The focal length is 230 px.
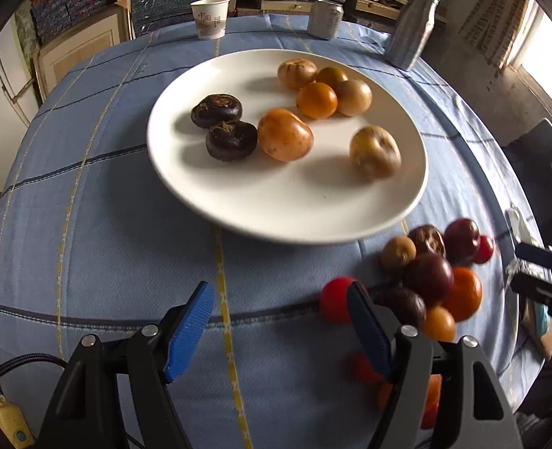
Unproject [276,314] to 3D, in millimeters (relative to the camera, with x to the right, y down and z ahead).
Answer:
(0, 60, 143)

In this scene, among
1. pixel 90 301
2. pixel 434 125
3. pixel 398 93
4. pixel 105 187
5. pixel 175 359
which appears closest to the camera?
pixel 175 359

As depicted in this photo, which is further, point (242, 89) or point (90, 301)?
point (242, 89)

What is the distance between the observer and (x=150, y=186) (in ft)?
0.569

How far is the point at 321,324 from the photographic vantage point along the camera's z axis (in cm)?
14.3

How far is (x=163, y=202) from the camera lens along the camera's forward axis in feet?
0.554

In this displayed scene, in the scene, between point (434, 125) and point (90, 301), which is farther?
point (434, 125)

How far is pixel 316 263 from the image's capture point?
0.526ft

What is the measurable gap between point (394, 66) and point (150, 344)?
0.540m

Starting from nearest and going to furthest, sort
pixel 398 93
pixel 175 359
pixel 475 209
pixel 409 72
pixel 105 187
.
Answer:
pixel 175 359 → pixel 105 187 → pixel 475 209 → pixel 398 93 → pixel 409 72

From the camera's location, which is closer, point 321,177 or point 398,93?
point 321,177

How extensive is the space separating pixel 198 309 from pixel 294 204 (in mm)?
99

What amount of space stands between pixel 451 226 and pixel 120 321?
28.4cm

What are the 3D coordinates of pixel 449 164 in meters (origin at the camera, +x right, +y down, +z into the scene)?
(0.225, -0.079, 0.227)

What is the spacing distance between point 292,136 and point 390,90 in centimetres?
25.6

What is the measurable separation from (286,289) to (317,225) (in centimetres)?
4.8

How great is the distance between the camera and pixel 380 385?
119 millimetres

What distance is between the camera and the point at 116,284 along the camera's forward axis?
13.8 cm

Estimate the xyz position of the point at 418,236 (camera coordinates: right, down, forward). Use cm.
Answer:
(11.4, 1.0, 15.7)

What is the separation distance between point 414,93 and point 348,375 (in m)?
0.419

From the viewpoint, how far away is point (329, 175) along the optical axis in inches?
7.02

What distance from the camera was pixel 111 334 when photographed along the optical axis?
0.399 ft

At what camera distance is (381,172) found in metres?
0.162
